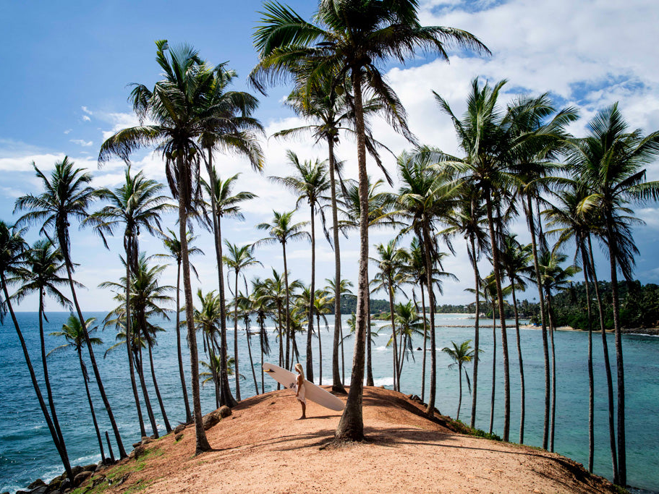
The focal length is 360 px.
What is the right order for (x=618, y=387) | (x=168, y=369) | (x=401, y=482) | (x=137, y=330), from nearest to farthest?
(x=401, y=482) < (x=618, y=387) < (x=137, y=330) < (x=168, y=369)

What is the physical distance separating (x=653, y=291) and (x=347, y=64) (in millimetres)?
96216

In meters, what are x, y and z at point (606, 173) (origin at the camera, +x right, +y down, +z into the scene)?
(10.16, -2.71, 12.97)

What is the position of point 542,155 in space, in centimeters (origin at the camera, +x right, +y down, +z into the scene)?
(899, -384, 1493)

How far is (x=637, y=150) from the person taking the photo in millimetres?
12663

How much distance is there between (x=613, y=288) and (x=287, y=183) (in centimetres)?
1599

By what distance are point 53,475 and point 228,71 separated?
24379 millimetres

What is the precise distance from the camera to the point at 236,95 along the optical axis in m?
12.5

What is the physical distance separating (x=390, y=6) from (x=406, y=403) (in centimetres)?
1581

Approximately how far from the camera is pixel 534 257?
52.3ft

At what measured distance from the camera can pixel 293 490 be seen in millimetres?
5904

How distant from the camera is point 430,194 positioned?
14897 mm

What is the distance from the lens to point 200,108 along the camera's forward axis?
12.1 meters

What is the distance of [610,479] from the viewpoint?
15.9m

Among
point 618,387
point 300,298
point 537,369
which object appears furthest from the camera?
point 537,369

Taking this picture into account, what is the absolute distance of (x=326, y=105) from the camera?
648 inches

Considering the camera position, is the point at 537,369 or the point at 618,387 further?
the point at 537,369

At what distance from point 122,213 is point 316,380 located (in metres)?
33.3

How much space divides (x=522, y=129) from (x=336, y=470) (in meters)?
13.9

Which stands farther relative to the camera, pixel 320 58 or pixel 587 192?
pixel 587 192

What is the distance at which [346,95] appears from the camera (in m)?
11.0

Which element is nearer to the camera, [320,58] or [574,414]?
[320,58]

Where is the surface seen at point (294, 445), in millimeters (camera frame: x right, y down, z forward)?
(-893, 5026, 9053)
